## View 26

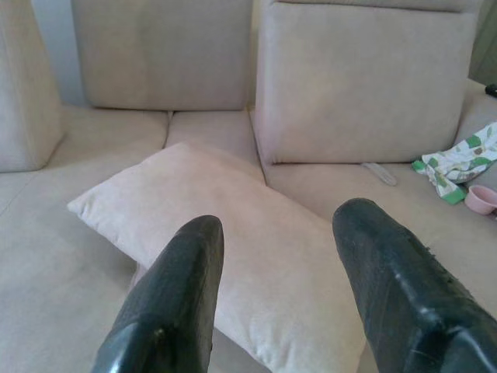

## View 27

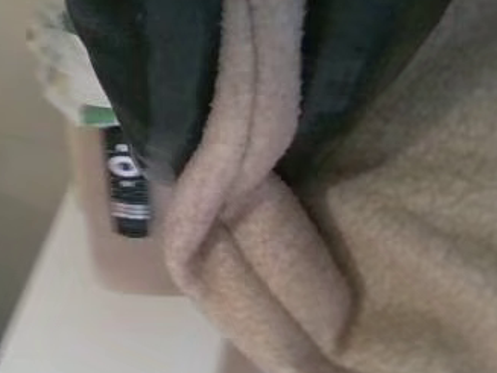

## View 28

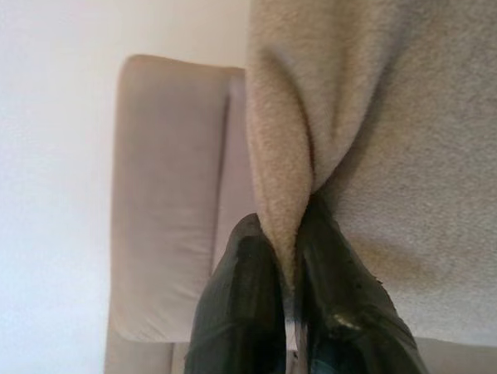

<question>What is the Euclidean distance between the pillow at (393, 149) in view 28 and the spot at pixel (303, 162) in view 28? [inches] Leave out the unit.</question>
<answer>1.0</answer>
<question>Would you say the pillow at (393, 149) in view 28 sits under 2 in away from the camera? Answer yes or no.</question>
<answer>No.</answer>
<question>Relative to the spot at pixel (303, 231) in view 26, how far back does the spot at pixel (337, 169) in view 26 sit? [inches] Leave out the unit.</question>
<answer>14.8</answer>
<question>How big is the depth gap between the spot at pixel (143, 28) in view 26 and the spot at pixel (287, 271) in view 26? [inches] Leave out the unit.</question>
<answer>22.4</answer>
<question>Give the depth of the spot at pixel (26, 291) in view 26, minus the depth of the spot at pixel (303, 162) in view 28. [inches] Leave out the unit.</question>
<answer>17.3</answer>
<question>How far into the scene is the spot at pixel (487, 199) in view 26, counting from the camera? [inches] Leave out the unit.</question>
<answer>31.2</answer>
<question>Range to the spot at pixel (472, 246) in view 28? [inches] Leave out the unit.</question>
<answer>3.6</answer>
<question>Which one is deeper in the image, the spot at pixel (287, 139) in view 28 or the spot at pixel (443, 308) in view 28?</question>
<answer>spot at pixel (443, 308) in view 28</answer>
